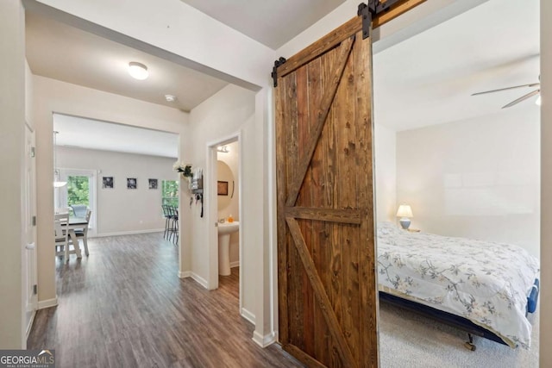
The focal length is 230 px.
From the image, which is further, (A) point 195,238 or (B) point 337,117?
(A) point 195,238

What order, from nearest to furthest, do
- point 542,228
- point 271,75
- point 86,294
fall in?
point 542,228 → point 271,75 → point 86,294

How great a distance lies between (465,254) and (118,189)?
30.1 ft

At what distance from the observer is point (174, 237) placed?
7.22 metres

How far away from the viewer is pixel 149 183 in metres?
8.59

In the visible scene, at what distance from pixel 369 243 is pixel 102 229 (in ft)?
28.6

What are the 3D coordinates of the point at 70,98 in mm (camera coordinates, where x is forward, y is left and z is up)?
(3057, 2677, 1111)

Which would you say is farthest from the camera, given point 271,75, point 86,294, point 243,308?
point 86,294

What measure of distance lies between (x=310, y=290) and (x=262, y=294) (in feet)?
1.75

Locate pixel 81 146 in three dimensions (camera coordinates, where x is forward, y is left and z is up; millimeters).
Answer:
(6910, 5722, 1117)

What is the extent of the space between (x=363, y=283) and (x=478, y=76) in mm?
2961

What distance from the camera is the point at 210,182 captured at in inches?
138

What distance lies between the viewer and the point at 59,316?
266 cm

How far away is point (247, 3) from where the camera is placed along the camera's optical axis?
178cm

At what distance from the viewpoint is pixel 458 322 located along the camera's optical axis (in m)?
2.10

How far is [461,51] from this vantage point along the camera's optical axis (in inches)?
92.0

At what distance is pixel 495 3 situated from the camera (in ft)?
5.73

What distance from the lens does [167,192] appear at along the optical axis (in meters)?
9.06

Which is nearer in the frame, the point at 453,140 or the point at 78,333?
the point at 78,333

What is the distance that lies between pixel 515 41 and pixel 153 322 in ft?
14.8

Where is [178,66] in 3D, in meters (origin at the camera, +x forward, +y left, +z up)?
(2.62, 1.09, 1.31)

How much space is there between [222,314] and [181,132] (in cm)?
292

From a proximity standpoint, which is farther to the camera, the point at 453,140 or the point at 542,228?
the point at 453,140
